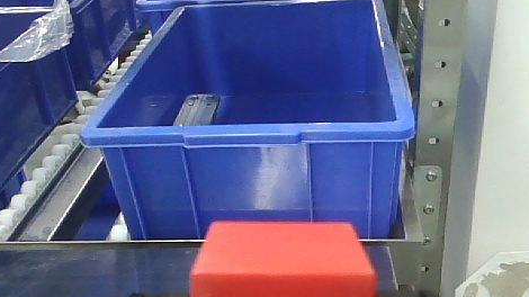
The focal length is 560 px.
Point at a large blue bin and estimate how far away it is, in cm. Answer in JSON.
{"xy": [308, 133], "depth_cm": 55.8}
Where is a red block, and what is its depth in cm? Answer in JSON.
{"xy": [284, 290], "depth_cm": 9.4}
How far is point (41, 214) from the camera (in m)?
0.73
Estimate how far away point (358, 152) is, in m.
0.58
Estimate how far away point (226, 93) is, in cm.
100.4
